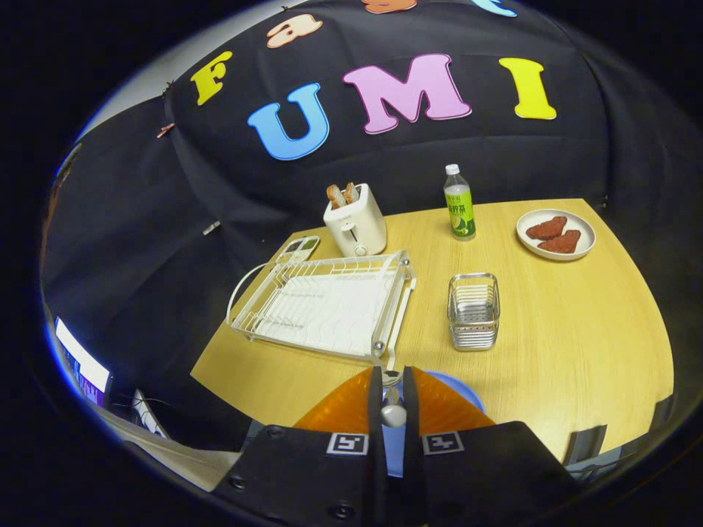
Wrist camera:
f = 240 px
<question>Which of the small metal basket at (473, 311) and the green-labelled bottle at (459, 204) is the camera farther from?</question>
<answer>the green-labelled bottle</answer>
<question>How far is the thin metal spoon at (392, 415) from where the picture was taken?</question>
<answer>3.5 in</answer>
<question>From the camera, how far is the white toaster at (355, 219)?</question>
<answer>22.3 in</answer>
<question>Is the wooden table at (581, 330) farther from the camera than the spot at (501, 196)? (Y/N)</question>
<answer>N</answer>
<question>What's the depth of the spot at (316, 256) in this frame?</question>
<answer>30.3 in</answer>
